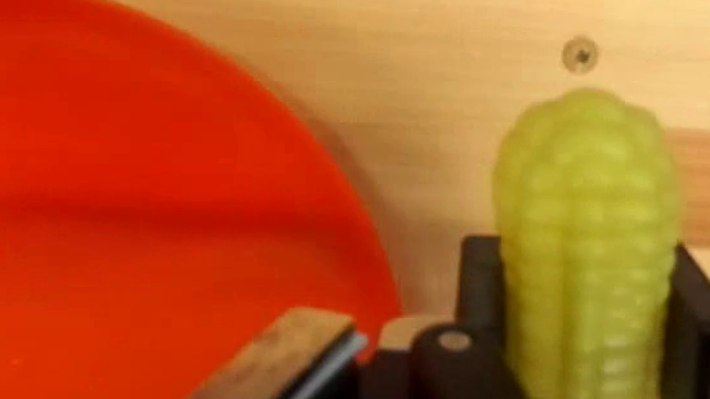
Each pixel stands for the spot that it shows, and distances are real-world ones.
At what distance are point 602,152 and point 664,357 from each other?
0.107ft

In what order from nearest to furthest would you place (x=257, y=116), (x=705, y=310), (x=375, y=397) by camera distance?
(x=375, y=397) → (x=705, y=310) → (x=257, y=116)

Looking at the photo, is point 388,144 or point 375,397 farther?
point 388,144

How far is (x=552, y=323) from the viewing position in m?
0.15

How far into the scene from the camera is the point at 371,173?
9.25 inches

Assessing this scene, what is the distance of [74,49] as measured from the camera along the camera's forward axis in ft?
0.72

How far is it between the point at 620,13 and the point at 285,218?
0.311ft

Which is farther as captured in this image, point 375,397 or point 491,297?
point 491,297

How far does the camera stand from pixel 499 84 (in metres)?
0.23

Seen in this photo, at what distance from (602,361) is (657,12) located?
0.362ft

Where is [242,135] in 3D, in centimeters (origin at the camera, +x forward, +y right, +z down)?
(22.5, -2.6, -1.5)

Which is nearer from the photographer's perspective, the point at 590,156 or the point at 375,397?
the point at 375,397

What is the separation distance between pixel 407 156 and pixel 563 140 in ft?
0.30

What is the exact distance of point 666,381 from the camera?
140 millimetres

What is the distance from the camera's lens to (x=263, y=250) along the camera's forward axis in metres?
0.23

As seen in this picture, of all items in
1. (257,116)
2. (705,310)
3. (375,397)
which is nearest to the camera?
(375,397)

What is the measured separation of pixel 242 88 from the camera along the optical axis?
21.7 centimetres

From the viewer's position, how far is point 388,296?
22.3cm

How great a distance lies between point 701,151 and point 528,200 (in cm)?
10.3

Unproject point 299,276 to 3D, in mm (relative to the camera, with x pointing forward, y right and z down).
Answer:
(234, -13, 19)

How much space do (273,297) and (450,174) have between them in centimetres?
5.3

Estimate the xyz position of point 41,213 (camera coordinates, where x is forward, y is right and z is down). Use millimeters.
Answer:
(232, -74, 3)

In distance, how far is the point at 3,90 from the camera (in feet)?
0.73
